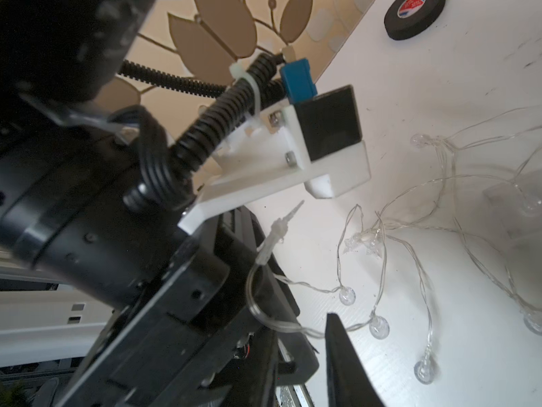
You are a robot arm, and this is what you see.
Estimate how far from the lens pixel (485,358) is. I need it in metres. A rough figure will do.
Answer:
approx. 0.18 metres
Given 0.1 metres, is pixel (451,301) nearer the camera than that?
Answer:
no
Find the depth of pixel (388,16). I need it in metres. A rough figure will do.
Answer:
approx. 0.36 metres
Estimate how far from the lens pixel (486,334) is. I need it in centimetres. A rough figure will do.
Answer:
approx. 18 centimetres
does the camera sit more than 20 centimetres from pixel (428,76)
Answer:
yes
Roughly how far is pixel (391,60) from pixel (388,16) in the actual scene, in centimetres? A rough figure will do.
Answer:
approx. 8 centimetres
